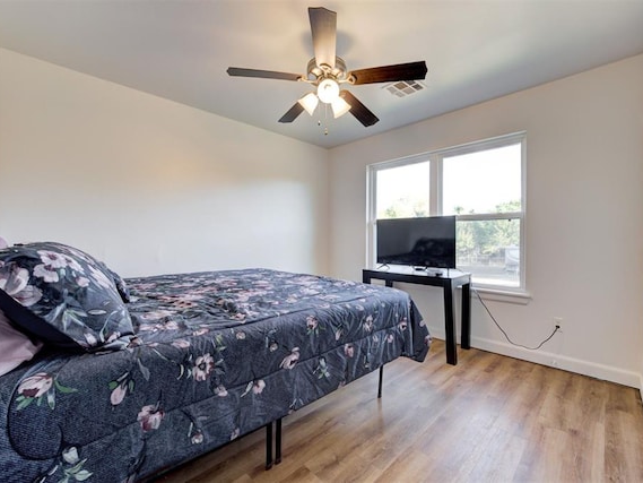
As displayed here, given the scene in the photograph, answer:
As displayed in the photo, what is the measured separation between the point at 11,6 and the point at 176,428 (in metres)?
2.59

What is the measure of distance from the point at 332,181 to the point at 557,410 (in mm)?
3565

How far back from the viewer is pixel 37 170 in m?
2.38

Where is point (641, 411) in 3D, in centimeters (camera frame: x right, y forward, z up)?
(204, 198, -108)

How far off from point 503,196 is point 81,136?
3864 millimetres

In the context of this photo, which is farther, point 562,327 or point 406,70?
point 562,327

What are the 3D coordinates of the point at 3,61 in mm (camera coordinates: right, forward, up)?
(-2328, 2224, 1316)

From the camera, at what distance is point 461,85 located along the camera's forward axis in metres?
2.74

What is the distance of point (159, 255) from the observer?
9.91ft

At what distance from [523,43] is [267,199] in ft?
9.41

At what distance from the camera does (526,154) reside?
113 inches

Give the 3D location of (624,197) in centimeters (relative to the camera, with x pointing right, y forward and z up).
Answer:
(231, 237, 34)

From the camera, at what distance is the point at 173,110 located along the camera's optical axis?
10.1 feet

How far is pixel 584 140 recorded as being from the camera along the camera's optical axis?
99.9 inches

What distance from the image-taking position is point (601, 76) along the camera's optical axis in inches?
96.4

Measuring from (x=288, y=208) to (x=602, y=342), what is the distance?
11.2 ft

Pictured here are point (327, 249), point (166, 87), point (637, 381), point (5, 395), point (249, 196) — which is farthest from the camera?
point (327, 249)

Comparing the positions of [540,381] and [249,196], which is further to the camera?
[249,196]

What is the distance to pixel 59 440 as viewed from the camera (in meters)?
0.81

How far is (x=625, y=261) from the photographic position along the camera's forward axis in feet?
7.75

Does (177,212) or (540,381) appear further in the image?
(177,212)

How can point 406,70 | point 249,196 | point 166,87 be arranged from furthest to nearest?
point 249,196, point 166,87, point 406,70

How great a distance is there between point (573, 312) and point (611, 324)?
24 centimetres
